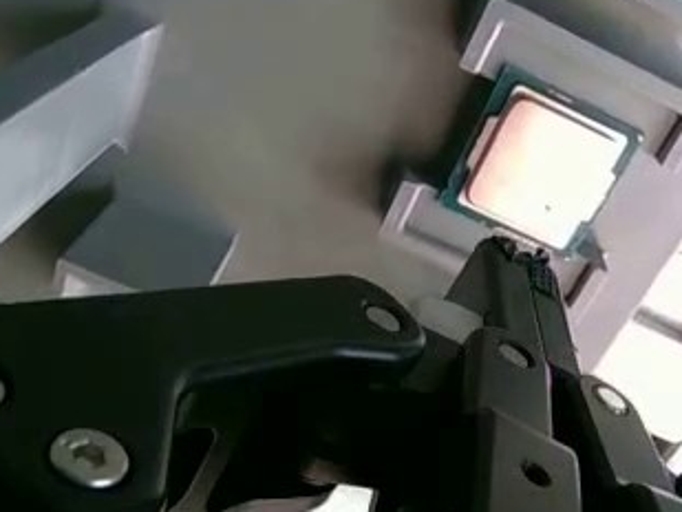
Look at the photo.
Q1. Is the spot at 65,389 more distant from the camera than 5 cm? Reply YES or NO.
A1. YES

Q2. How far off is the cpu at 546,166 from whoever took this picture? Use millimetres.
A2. 208 mm

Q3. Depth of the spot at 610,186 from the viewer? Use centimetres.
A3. 21.0 cm

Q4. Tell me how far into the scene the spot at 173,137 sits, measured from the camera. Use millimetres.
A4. 233 mm

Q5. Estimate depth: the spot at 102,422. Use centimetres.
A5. 7.9 cm

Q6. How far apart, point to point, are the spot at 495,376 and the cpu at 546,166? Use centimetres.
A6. 10.8 cm

